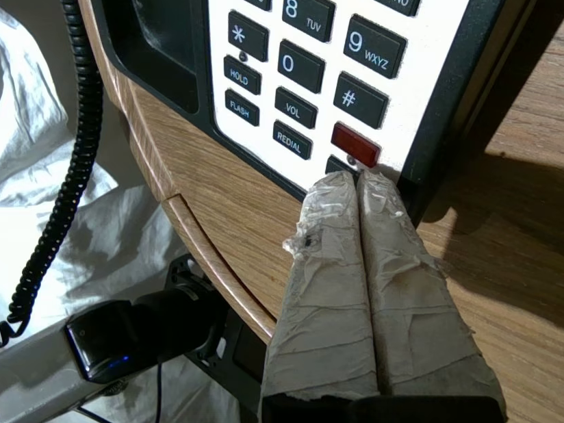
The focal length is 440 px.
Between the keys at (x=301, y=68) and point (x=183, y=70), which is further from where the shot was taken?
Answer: Point (x=183, y=70).
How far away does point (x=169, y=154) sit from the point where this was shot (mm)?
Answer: Approximately 243 millimetres.
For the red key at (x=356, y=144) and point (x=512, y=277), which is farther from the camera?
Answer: Point (x=512, y=277).
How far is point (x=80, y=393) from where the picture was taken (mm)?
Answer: Approximately 435 millimetres.
